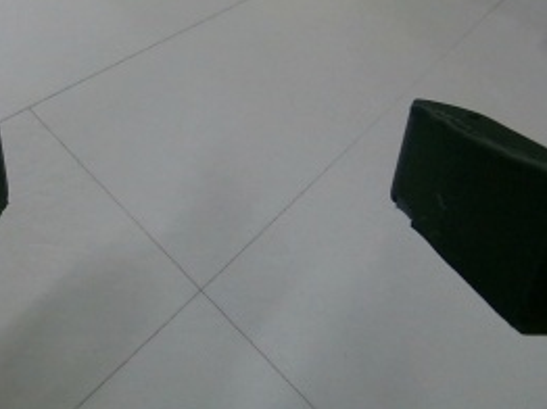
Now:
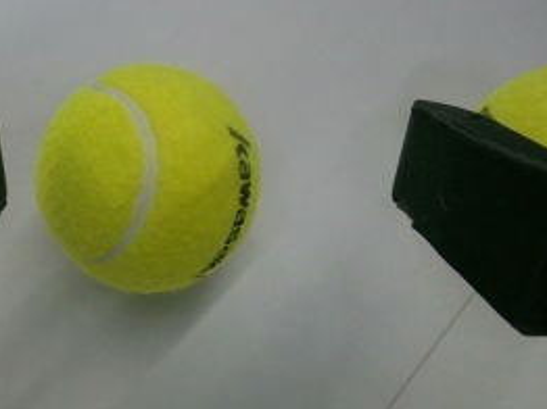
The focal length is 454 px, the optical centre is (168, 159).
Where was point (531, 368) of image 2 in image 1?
[331, 1]
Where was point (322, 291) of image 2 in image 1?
out of view
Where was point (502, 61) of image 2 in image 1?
out of view
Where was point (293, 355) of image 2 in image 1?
out of view
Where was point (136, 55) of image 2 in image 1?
out of view
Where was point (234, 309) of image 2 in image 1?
out of view
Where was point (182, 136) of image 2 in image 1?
out of view
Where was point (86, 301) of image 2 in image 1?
out of view
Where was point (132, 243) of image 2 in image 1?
out of view
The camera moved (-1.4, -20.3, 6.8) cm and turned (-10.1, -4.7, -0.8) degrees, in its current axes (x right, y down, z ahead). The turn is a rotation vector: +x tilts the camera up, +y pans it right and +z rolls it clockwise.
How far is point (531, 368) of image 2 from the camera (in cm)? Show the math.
In image 1: (331, 1)
Lens distortion: small
Corrected for the turn = (331, 1) rotated by (10.1, 4.7, 0.8) degrees = (394, -101)
Parallax in y = -101 - 368 = -469 px
Pixels from centre = -101 - 159 = -260 px
Depth = (focal length · move down - pixels from centre · move ahead) / parallax = (454 · (-20.3) - (-260) · 6.8) / (-469) = (-9216.2 - (-1768)) / (-469) = -7448.2 / (-469) = 15.9 cm
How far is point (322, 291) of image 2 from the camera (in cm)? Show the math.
In image 1: out of view, so can't triangulate
Depth ≈ 16.0 cm
